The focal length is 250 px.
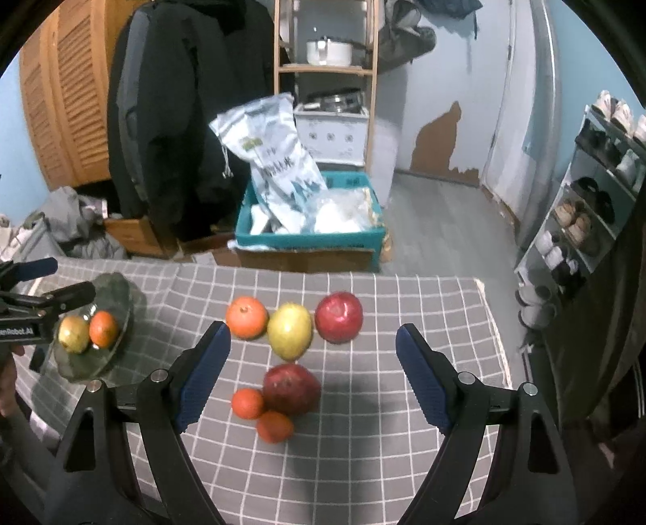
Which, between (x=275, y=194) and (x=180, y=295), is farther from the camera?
(x=275, y=194)

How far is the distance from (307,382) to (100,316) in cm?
37.2

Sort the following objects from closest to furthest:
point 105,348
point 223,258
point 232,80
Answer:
point 105,348 < point 232,80 < point 223,258

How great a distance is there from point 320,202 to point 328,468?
1.748 feet

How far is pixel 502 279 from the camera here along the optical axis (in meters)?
0.90

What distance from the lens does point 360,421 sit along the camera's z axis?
277 mm

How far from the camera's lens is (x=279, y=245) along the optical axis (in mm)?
564

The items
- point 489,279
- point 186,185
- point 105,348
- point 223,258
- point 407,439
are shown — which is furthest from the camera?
point 489,279

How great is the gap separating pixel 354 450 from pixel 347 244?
0.42 metres

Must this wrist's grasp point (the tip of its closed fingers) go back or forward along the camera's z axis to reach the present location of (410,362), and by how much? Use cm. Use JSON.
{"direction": "back", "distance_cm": 3.7}

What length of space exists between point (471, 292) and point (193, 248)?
2.937 ft

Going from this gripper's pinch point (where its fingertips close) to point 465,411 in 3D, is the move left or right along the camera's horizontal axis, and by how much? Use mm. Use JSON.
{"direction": "right", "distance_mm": 44}

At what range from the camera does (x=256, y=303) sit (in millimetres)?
353

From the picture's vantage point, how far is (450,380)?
68 millimetres

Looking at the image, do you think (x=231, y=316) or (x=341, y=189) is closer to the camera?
(x=231, y=316)

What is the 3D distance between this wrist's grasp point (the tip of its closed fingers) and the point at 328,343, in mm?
251

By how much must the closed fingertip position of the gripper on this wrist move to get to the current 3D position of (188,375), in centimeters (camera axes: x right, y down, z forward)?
(-4.3, 0.2, -5.8)

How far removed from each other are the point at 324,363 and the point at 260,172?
1.436 ft

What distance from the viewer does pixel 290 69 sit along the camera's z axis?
22.31 inches

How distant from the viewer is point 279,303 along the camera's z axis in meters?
0.40

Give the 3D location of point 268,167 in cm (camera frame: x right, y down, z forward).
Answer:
(-10.1, -21.5, 54.0)

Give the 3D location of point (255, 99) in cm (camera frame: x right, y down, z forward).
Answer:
(-16.0, -45.2, 57.9)

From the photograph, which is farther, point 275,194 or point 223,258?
point 223,258

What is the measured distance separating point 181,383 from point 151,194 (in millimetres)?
671

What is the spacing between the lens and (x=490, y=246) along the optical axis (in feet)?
3.46

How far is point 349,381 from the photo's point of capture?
0.32 m

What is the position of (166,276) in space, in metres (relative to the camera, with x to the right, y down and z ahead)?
(-0.281, 0.028, 0.422)
